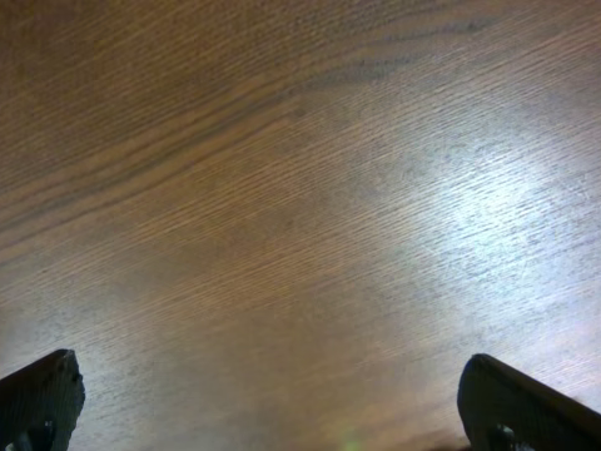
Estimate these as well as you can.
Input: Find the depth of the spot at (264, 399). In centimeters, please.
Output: ~29.8 cm
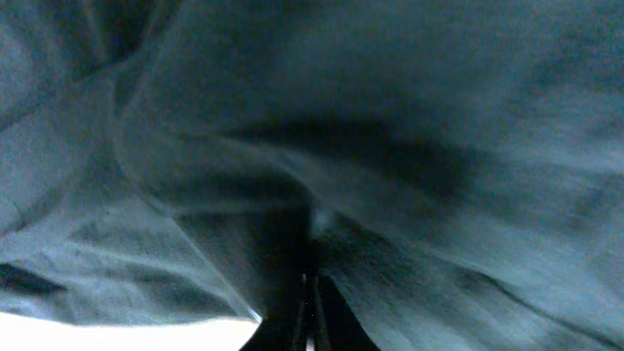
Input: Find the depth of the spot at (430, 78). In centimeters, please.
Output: ~8.6 cm
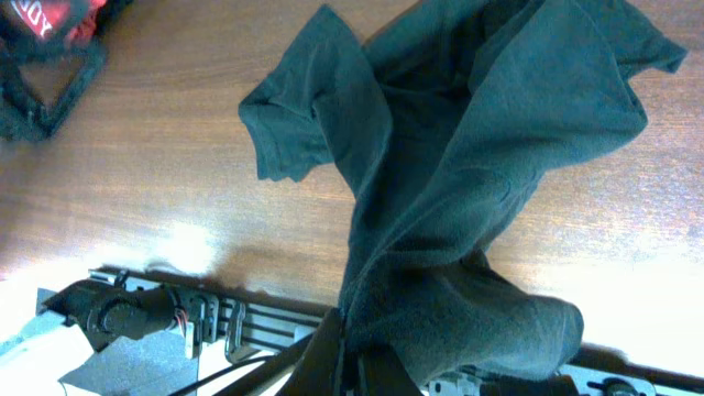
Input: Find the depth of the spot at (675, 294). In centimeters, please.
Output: ~34.0 cm
